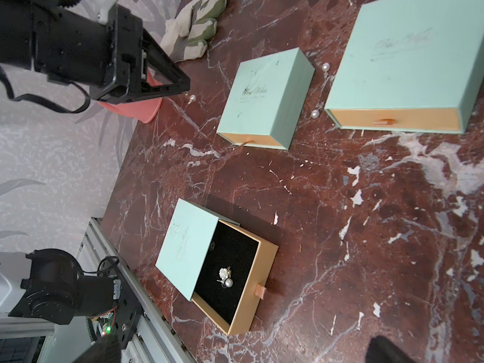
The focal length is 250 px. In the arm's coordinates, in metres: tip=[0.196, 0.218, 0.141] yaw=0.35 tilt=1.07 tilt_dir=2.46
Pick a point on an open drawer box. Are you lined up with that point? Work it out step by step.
Open drawer box: at (187, 245)
Going straight down, the gripper lands at: (365, 331)
Gap right in the image ≈ -0.175 m
Gap up in the image ≈ 0.080 m
Image right, in the arm's axes = (cos(yaw), sin(yaw)) = (cos(0.35), sin(0.35)) = (0.939, 0.343)
Image up, in the arm's axes = (-sin(yaw), cos(yaw)) = (-0.343, 0.939)
Move = gap right · image right + gap up · image up = -0.175 · (0.939, 0.343) + 0.080 · (-0.343, 0.939) = (-0.192, 0.015) m
Target = tip + move = (0.196, 0.218) + (-0.192, 0.015) = (0.004, 0.233) m
Length of the move = √((-0.192)² + 0.015²) = 0.193 m
Lined up (within 0.02 m)? 0.193 ≥ 0.02, so no
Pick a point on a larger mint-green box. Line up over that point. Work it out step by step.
Larger mint-green box: at (413, 45)
Going straight down, the gripper lands at: (365, 331)
Gap right in the image ≈ 0.076 m
Gap up in the image ≈ 0.174 m
Image right, in the arm's axes = (cos(yaw), sin(yaw)) = (cos(0.35), sin(0.35)) = (0.939, 0.343)
Image up, in the arm's axes = (-sin(yaw), cos(yaw)) = (-0.343, 0.939)
Move = gap right · image right + gap up · image up = 0.076 · (0.939, 0.343) + 0.174 · (-0.343, 0.939) = (0.012, 0.189) m
Target = tip + move = (0.196, 0.218) + (0.012, 0.189) = (0.208, 0.407) m
Length of the move = √(0.012² + 0.189²) = 0.189 m
Lined up before moving (within 0.02 m)? 0.189 ≥ 0.02, so no
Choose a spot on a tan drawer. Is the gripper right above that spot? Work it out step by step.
Tan drawer: at (262, 256)
Going straight down, the gripper lands at: (365, 331)
Gap right in the image ≈ -0.076 m
Gap up in the image ≈ 0.058 m
Image right, in the arm's axes = (cos(yaw), sin(yaw)) = (cos(0.35), sin(0.35)) = (0.939, 0.343)
Image up, in the arm's axes = (-sin(yaw), cos(yaw)) = (-0.343, 0.939)
Move = gap right · image right + gap up · image up = -0.076 · (0.939, 0.343) + 0.058 · (-0.343, 0.939) = (-0.091, 0.028) m
Target = tip + move = (0.196, 0.218) + (-0.091, 0.028) = (0.105, 0.246) m
Length of the move = √((-0.091)² + 0.028²) = 0.095 m
Lined up (within 0.02 m)? 0.095 ≥ 0.02, so no
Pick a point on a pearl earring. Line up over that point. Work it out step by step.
Pearl earring: at (226, 277)
Going straight down, the gripper lands at: (365, 331)
Gap right in the image ≈ -0.124 m
Gap up in the image ≈ 0.042 m
Image right, in the arm's axes = (cos(yaw), sin(yaw)) = (cos(0.35), sin(0.35)) = (0.939, 0.343)
Image up, in the arm's axes = (-sin(yaw), cos(yaw)) = (-0.343, 0.939)
Move = gap right · image right + gap up · image up = -0.124 · (0.939, 0.343) + 0.042 · (-0.343, 0.939) = (-0.131, -0.003) m
Target = tip + move = (0.196, 0.218) + (-0.131, -0.003) = (0.065, 0.215) m
Length of the move = √((-0.131)² + (-0.003)²) = 0.131 m
Lined up before moving (within 0.02 m)? 0.131 ≥ 0.02, so no
